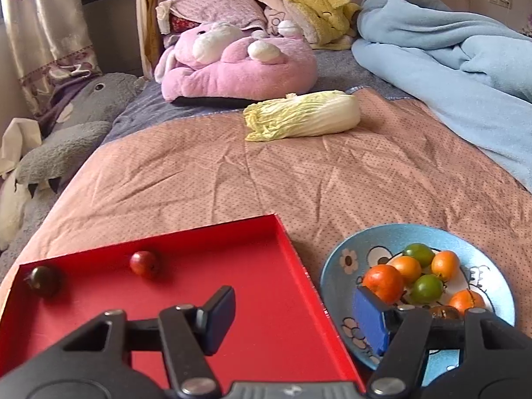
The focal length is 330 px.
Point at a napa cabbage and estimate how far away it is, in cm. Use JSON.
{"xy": [303, 116], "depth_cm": 54.9}
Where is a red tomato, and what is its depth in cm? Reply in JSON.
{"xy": [144, 263], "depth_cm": 31.6}
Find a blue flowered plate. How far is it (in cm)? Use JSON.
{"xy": [377, 234], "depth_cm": 36.6}
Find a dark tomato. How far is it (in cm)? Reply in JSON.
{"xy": [44, 280], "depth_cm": 27.9}
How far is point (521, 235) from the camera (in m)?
0.378
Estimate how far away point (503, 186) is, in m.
0.464
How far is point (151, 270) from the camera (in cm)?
32.2
